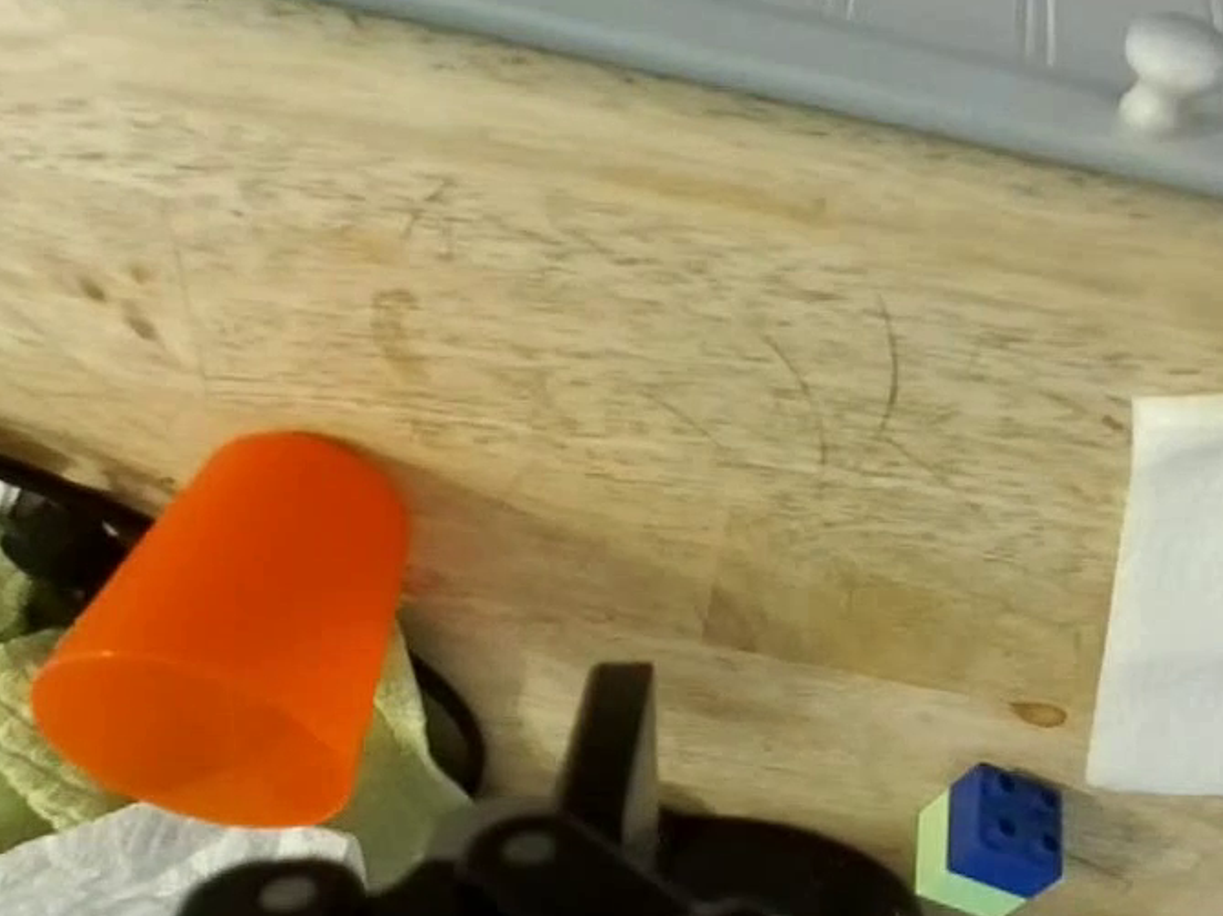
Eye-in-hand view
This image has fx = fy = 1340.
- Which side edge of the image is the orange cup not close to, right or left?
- Right
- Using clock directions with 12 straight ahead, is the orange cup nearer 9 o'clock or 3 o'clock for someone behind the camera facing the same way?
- 9 o'clock
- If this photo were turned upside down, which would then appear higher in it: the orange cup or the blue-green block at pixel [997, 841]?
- The blue-green block
